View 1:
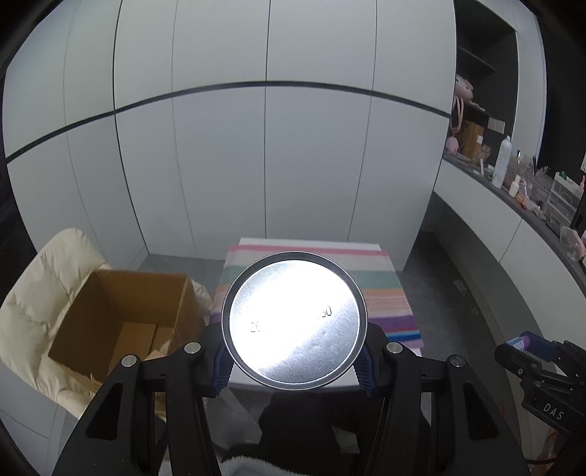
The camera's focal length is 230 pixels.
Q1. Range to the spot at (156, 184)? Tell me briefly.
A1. Its depth is about 1086 mm.

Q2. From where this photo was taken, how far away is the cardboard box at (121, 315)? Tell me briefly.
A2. The camera is 503 mm from the cardboard box at (121, 315).

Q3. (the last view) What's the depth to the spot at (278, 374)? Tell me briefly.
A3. Estimated at 74 mm.

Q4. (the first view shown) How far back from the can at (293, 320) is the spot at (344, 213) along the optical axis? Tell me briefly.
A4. Just about 1073 mm.

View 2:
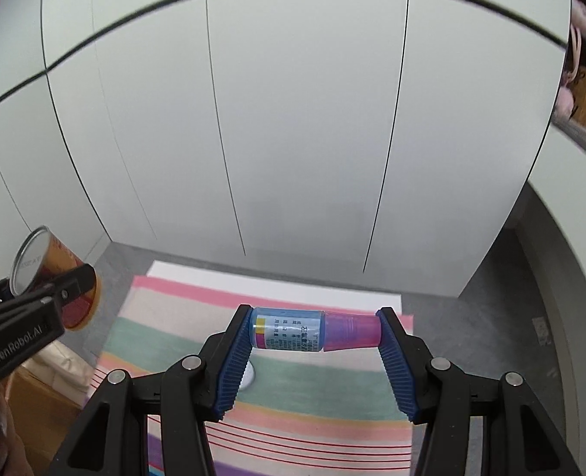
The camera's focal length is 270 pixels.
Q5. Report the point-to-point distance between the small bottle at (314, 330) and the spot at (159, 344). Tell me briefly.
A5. ~437 mm

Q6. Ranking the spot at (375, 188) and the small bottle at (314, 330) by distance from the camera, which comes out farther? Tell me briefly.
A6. the spot at (375, 188)

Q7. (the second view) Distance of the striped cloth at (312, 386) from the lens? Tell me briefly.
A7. 363 mm.

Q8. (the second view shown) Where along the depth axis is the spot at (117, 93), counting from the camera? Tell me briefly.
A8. Maybe 645 mm.

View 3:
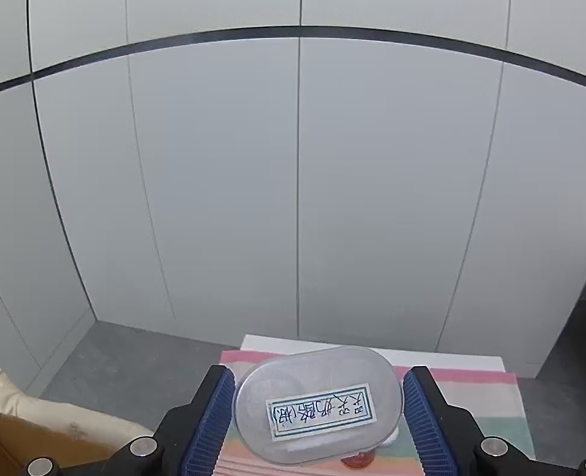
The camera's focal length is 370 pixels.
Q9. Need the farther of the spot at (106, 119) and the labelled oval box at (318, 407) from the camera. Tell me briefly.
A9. The spot at (106, 119) sits farther back.

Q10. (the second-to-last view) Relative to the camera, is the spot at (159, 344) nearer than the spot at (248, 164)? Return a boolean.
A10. true

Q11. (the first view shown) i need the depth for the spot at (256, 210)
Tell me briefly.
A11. 1169 mm.

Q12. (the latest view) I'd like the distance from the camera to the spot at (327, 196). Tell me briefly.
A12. Approximately 944 mm.

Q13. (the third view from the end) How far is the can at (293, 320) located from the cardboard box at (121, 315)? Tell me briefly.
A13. My estimate is 676 mm.

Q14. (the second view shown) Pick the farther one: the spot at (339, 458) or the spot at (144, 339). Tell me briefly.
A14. The spot at (144, 339) is farther.

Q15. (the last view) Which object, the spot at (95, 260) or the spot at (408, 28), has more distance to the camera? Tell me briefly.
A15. The spot at (95, 260) lies farther out.

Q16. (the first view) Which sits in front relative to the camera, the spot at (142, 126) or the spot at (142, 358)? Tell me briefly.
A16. The spot at (142, 358) is closest.

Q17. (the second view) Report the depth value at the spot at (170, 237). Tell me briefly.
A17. Maybe 1099 mm.

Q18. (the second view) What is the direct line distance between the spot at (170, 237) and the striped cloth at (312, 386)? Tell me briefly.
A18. Approximately 959 mm.

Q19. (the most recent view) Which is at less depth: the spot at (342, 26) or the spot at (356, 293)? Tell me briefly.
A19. The spot at (342, 26) is nearer the lens.

